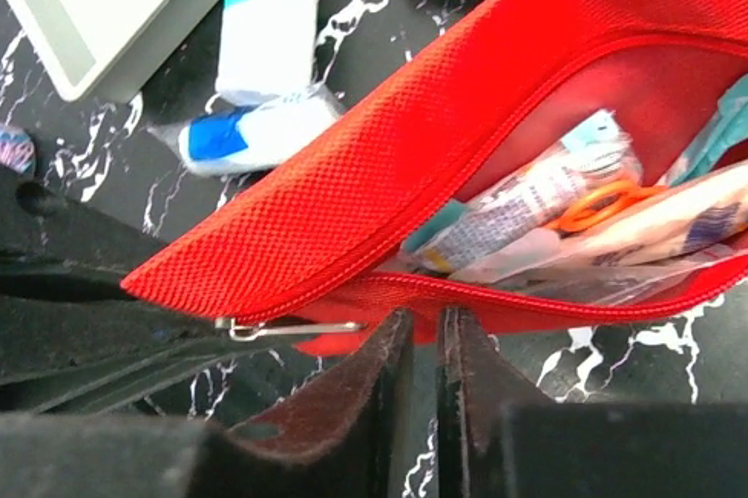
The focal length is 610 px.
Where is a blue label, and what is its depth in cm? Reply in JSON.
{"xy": [216, 137], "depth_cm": 30.0}
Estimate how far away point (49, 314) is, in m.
0.126
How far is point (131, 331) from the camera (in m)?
0.140
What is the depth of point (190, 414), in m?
0.335
